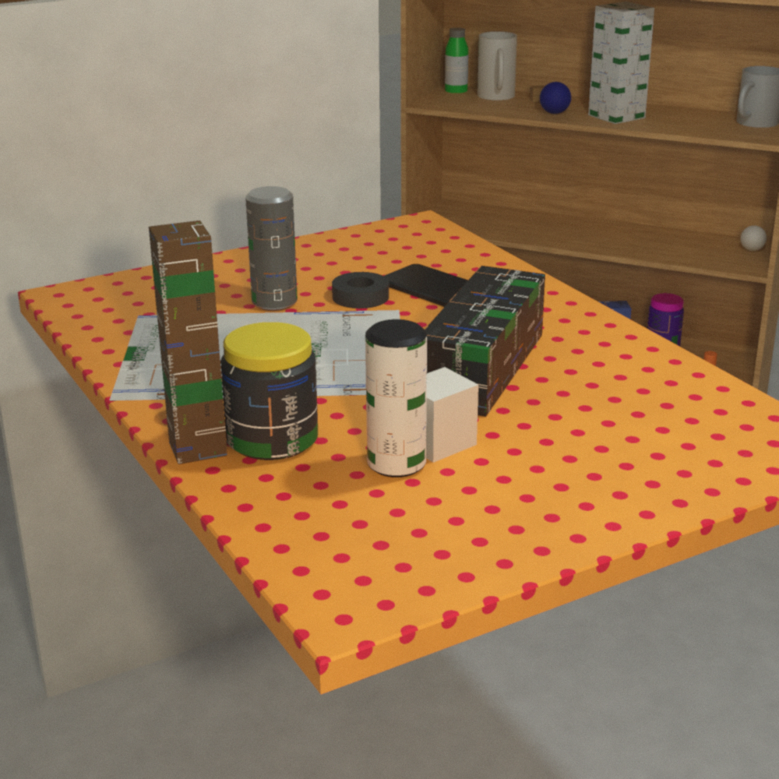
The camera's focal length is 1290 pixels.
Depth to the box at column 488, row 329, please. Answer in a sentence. The box at column 488, row 329 is at a depth of 4.1 ft.
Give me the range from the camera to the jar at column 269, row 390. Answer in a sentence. The z-distance from the camera to the jar at column 269, row 390 is 3.7 ft.
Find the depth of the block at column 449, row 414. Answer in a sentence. The camera depth at the block at column 449, row 414 is 3.8 ft.
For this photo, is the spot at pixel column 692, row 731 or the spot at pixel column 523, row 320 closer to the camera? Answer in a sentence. In this photo, of the spot at pixel column 692, row 731 and the spot at pixel column 523, row 320, the one closer to the camera is the spot at pixel column 523, row 320.
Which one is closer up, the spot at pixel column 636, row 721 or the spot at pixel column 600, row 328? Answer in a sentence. Of the spot at pixel column 636, row 721 and the spot at pixel column 600, row 328, nearest the camera position is the spot at pixel column 600, row 328.
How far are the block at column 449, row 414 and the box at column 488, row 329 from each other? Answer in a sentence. The distance of the block at column 449, row 414 from the box at column 488, row 329 is about 0.4 ft.
